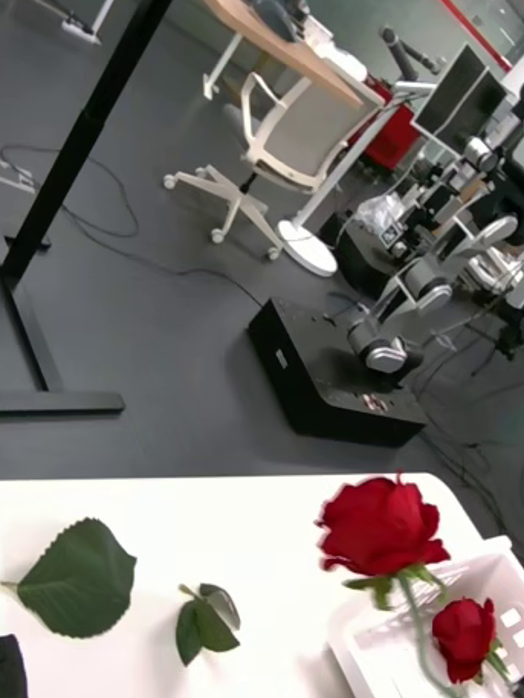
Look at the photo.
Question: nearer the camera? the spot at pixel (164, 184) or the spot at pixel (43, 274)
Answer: The spot at pixel (43, 274).

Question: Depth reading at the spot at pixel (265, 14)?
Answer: 3.9 feet.

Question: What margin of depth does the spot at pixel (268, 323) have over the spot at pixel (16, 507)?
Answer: 6.9 feet.

